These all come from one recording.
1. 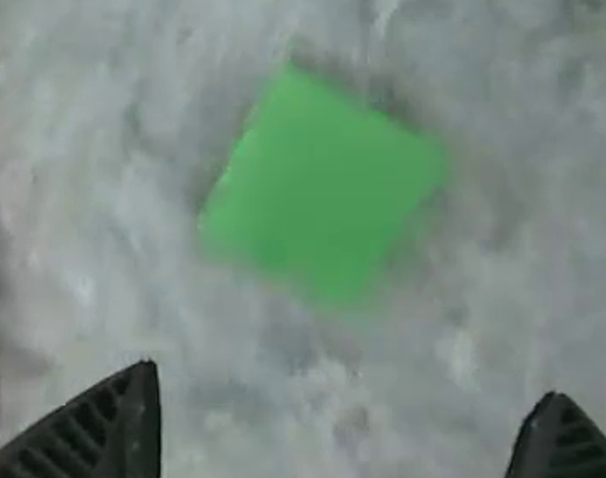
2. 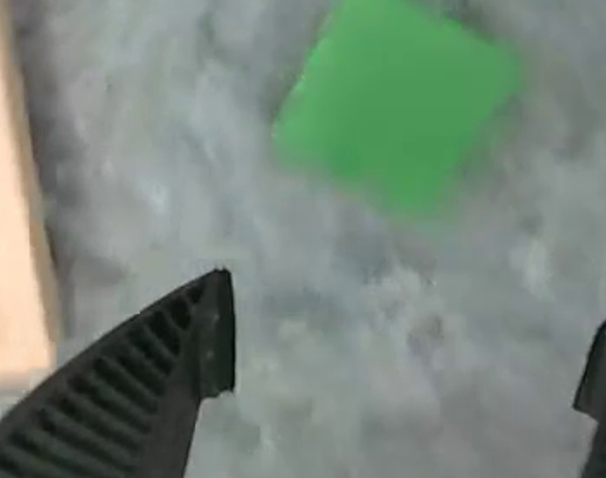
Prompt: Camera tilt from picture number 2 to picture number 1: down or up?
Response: up

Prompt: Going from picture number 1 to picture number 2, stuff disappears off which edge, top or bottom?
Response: top

